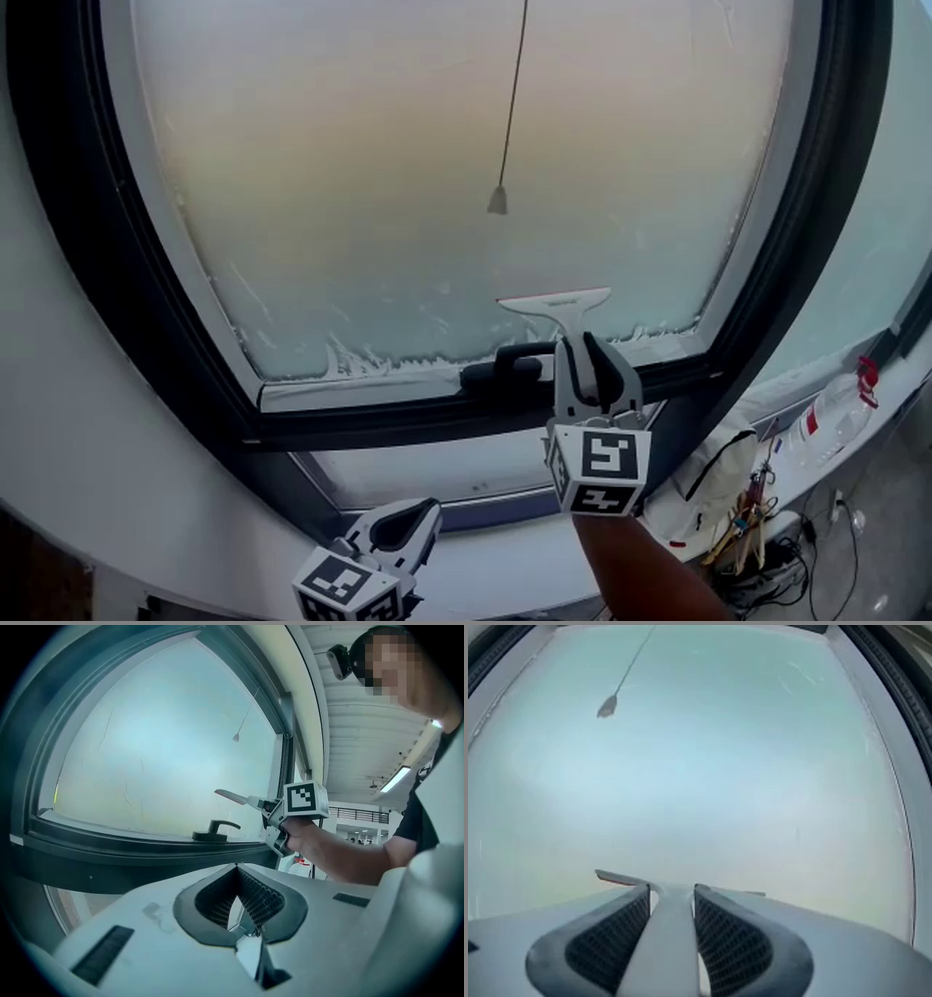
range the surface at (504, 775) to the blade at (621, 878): 24cm
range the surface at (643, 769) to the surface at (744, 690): 21cm
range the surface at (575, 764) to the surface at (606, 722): 8cm
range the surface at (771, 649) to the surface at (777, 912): 47cm
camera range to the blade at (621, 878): 19cm
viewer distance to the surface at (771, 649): 34cm
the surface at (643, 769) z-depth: 23cm
